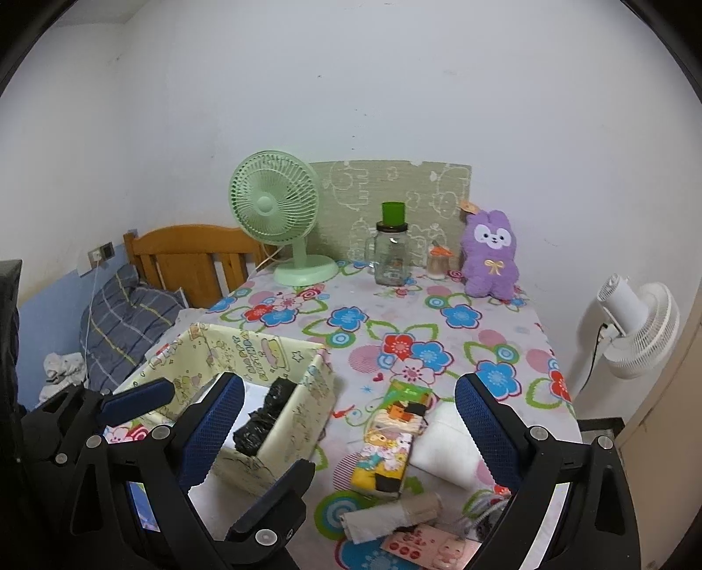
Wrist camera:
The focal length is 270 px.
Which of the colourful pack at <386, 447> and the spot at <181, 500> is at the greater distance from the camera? The colourful pack at <386, 447>.
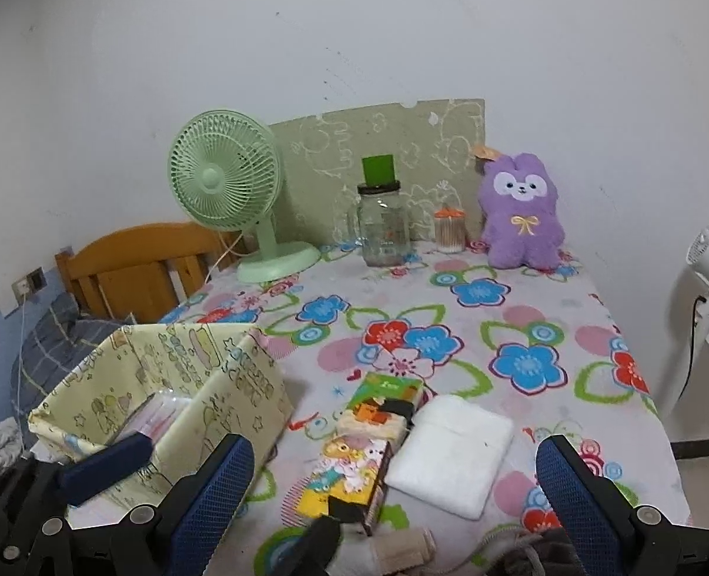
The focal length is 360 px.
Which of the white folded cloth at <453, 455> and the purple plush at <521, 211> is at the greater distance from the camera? The purple plush.
